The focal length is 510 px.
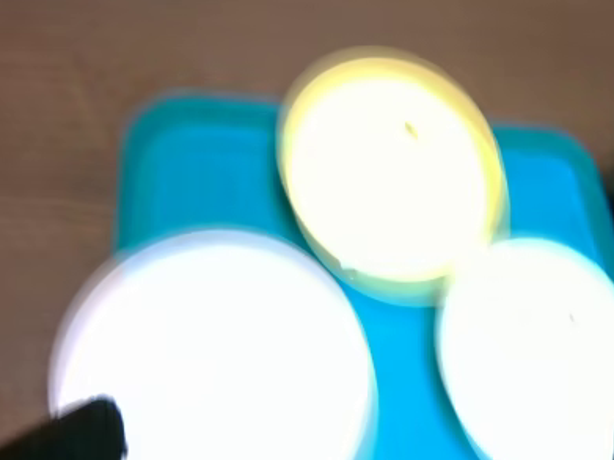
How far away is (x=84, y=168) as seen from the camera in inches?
15.43

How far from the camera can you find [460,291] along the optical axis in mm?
385

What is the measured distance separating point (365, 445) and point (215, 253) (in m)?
0.169

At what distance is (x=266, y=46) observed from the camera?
0.475m

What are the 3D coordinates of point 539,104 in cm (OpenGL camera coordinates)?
(24.5, 13.3, -51.3)

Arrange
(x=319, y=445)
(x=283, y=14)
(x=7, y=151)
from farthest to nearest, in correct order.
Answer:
1. (x=283, y=14)
2. (x=7, y=151)
3. (x=319, y=445)

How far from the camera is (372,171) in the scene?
1.407 feet

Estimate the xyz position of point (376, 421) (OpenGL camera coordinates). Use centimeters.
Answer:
(4.8, -13.2, -34.5)

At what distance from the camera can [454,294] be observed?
38.3 cm

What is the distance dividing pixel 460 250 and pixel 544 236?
93 mm

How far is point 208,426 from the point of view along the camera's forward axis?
0.323 meters

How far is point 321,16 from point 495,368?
36.4 cm

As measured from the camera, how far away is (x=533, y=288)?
401mm

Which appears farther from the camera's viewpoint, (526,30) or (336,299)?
(526,30)

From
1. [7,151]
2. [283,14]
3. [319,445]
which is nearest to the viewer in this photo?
[319,445]

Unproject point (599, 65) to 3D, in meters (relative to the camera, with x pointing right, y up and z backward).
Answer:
(0.342, 0.194, -0.560)

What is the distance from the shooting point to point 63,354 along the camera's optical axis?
0.336 meters

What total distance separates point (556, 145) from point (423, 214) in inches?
7.08

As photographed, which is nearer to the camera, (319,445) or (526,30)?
(319,445)

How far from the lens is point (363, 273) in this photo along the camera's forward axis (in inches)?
15.21

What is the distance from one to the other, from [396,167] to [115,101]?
231 millimetres

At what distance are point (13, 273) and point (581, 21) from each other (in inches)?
25.20

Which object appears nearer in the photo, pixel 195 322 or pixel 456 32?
pixel 195 322
